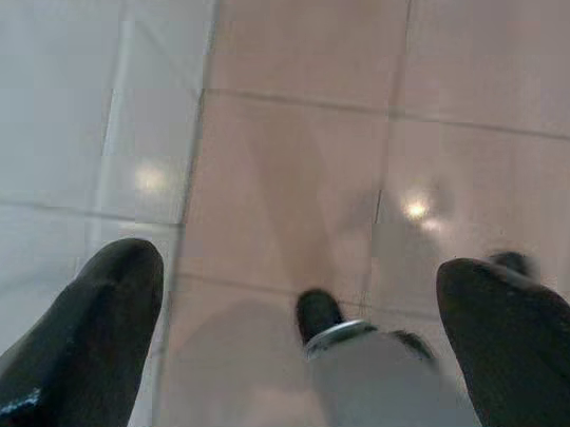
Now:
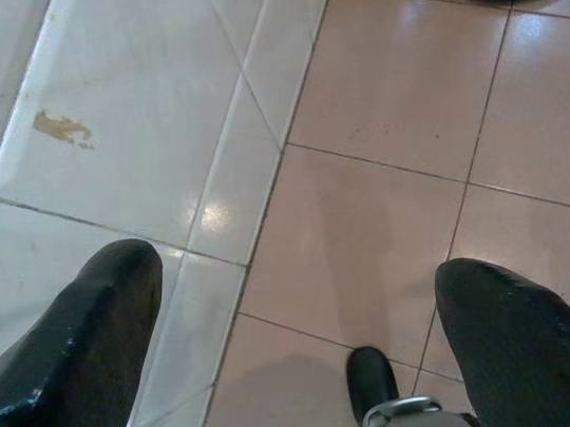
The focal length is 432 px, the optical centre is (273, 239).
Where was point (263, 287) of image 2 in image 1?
[199, 244]
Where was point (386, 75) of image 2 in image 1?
[302, 5]
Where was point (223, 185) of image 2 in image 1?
[132, 139]
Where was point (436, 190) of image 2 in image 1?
[364, 124]
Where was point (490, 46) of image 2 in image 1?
out of view
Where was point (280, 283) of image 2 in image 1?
[216, 238]
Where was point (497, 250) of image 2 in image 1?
[428, 179]
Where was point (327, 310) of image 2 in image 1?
[267, 259]
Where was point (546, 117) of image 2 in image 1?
[465, 38]
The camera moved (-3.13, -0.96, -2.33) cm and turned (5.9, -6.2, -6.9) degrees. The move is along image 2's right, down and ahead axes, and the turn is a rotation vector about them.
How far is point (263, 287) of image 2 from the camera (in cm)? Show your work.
Same point in image 1: (199, 244)
Lens distortion: small
Corrected for the turn = (199, 244) rotated by (-5.9, 6.2, 6.9) degrees = (243, 282)
Disparity in x = 243 - 263 = -20 px
Pixels from centre = 243 - 273 = -30 px
Depth = (focal length × move right - pixels from centre × move ahead) / disparity = (432 × (-3.13) - (-30) × (-2.33)) / (-20) = (-1352.16 - 69.9) / (-20) = -1422.06 / (-20) = 71.1 cm
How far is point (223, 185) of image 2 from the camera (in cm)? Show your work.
Same point in image 1: (132, 139)
Lens distortion: small
Corrected for the turn = (132, 139) rotated by (-5.9, 6.2, 6.9) degrees = (194, 174)
Disparity in x = 194 - 223 = -29 px
Pixels from centre = 194 - 273 = -79 px
Depth = (focal length × move right - pixels from centre × move ahead) / disparity = (432 × (-3.13) - (-79) × (-2.33)) / (-29) = (-1352.16 - 184.07) / (-29) = -1536.23 / (-29) = 53.0 cm
